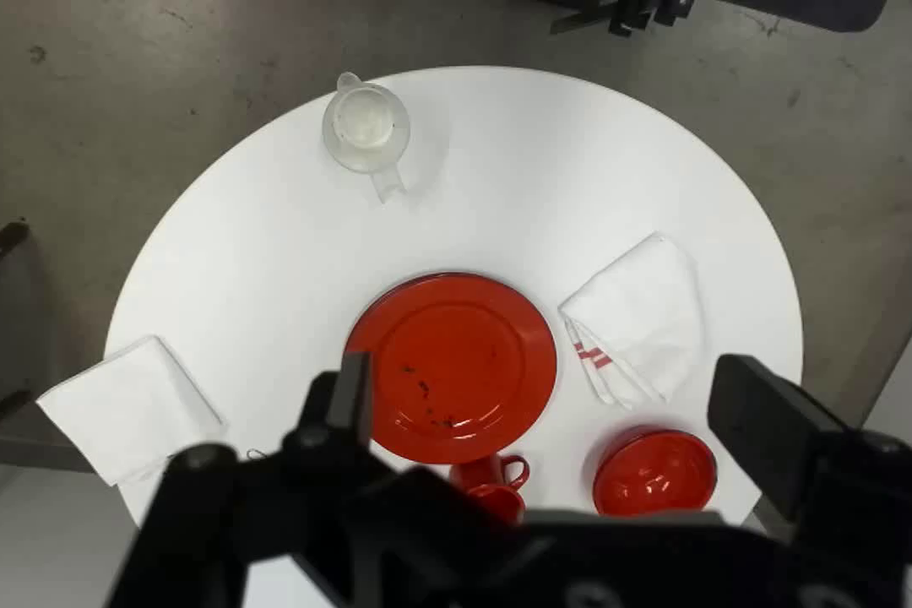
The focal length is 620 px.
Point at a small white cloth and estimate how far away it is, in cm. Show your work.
Pixel: (634, 322)
Endpoints: (585, 371), (697, 290)
Apparent size = √((697 - 585)² + (371 - 290)²) = 138 px
Physical size ≈ 16.7 cm
Depth = focal length · physical size / apparent size = 620 · 16.7 / 138 = 75.0 cm
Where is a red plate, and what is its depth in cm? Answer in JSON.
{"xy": [453, 334], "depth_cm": 75.1}
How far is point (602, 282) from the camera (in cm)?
75.0
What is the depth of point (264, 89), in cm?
142.1
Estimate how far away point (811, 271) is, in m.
1.73
